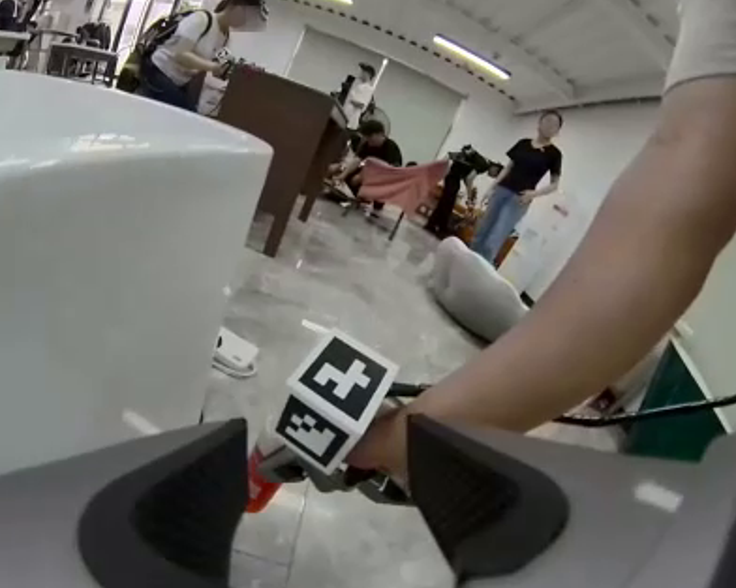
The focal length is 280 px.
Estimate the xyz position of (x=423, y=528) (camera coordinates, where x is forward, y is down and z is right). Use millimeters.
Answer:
(556, 540, 145)

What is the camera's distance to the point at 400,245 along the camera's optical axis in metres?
2.549

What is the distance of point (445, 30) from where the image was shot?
3098mm

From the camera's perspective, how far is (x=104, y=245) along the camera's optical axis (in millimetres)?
91

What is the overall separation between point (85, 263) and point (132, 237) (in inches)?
1.19

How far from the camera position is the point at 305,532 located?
0.442m

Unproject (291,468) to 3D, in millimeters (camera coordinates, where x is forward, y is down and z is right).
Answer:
(235, 164, -66)

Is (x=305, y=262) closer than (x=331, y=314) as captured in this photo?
No

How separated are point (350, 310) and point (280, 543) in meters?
0.888

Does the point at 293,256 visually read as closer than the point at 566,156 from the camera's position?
Yes

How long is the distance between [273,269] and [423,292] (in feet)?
3.269

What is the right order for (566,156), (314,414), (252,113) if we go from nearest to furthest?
1. (314,414)
2. (252,113)
3. (566,156)

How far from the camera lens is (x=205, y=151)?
144 millimetres

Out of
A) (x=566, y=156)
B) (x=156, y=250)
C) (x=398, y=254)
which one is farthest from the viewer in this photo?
(x=566, y=156)

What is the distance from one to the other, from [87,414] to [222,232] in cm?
18.2

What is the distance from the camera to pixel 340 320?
3.624 feet

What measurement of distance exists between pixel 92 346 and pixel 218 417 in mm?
531

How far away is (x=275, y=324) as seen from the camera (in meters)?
0.892

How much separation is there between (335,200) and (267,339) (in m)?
2.396

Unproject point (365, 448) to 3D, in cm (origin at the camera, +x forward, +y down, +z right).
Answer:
(20.8, 12.0, 0.0)

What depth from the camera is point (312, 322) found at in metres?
1.004

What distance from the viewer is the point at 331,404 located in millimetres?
177

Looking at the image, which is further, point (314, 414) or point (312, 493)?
point (312, 493)
